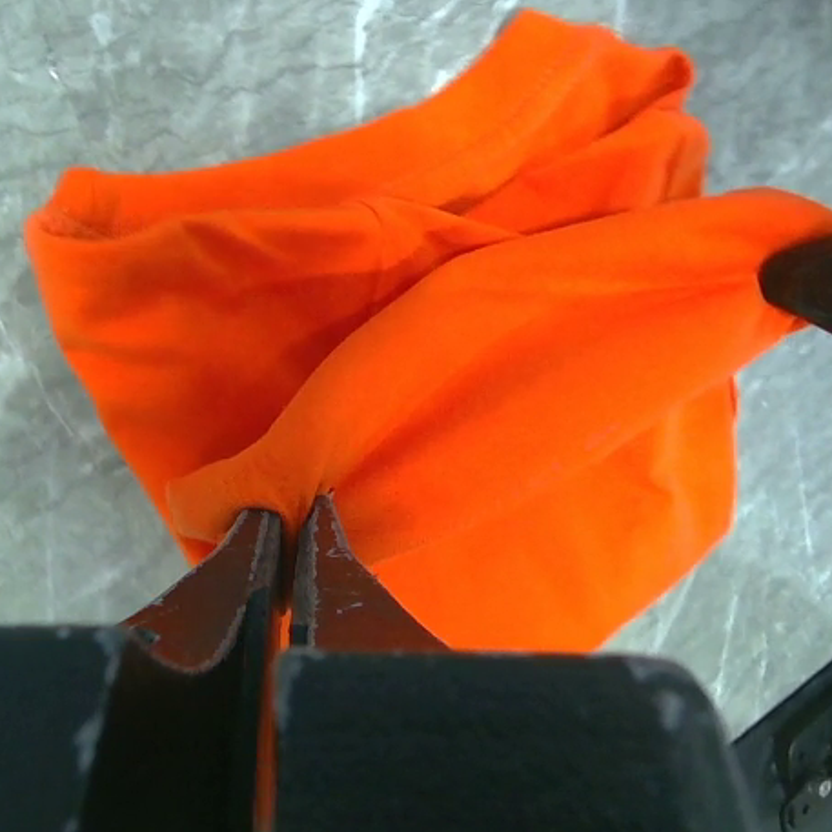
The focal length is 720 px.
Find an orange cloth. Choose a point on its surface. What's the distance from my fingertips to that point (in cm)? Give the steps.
Where the fingertips would meet: at (298, 508), depth ~ 14.9 cm
Orange cloth: at (468, 314), depth ~ 18.3 cm
Forward = object depth - fingertip depth = 18.3 - 14.9 = 3.4 cm
Right of the fingertips ~ 4.2 cm
Down from the fingertips ~ -4.6 cm
Distance = sqrt(forward**2 + right**2 + down**2) = sqrt(3.4**2 + 4.2**2 + (-4.6)**2) = 7.1 cm
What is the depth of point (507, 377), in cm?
17.6
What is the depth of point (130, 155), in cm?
19.2
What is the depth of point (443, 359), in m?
0.173
